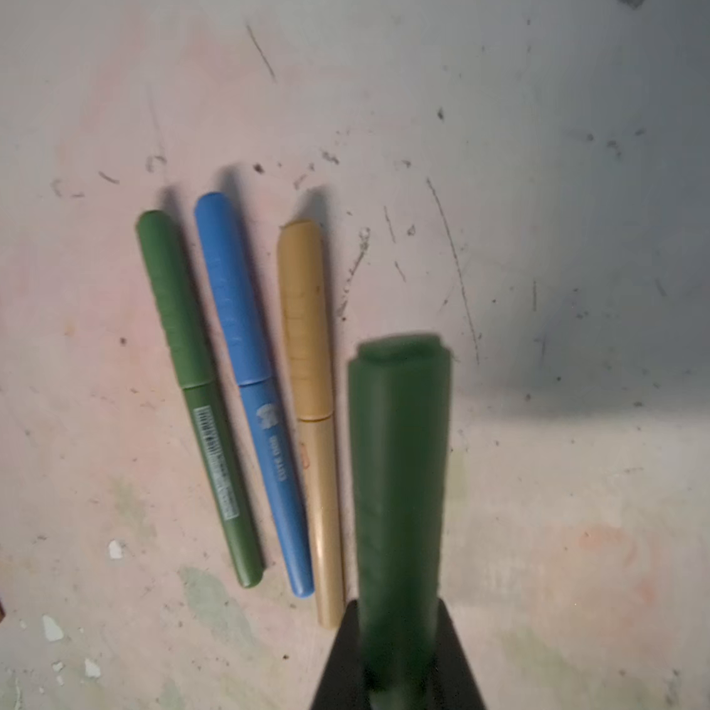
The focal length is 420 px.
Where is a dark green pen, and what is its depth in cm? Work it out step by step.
Pixel: (165, 260)
Edges: (151, 211), (256, 583)
Span in the image = √((256 − 151)² + (583 − 211)²) = 387 px
True span ≈ 14.0 cm
Distance from the camera = focal length × true span / span in the image = 420 × 14.0 / 387 = 15.2 cm
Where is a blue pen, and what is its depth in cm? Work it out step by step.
Pixel: (224, 249)
Edges: (210, 193), (305, 596)
Span in the image = √((305 − 210)² + (596 − 193)²) = 414 px
True span ≈ 14.0 cm
Distance from the camera = focal length × true span / span in the image = 420 × 14.0 / 414 = 14.2 cm
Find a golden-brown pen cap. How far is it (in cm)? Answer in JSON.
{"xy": [299, 253], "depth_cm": 12.9}
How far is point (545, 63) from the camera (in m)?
0.106
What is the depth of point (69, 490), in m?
0.221
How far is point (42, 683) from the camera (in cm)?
28.2
